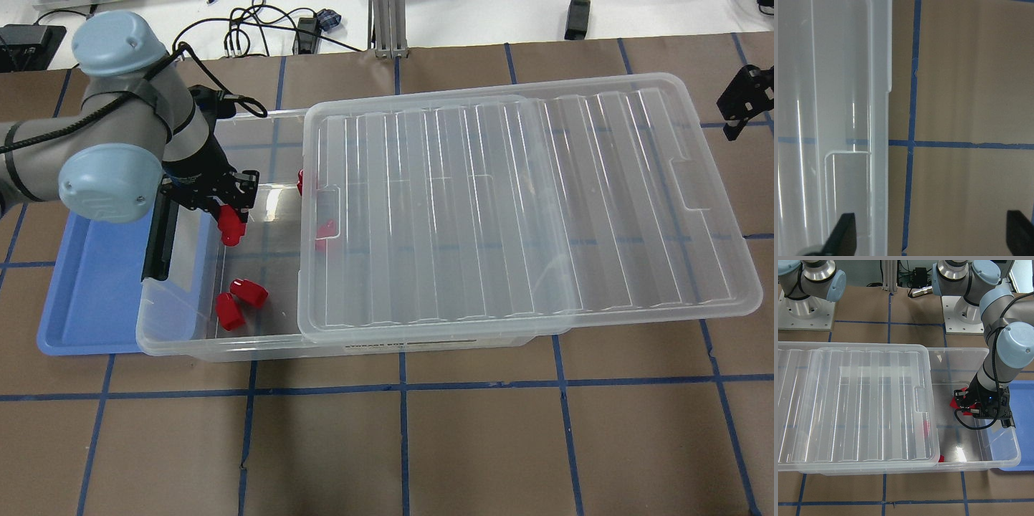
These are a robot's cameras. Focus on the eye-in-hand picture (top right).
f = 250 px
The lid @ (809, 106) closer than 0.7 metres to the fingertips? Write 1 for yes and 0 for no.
1

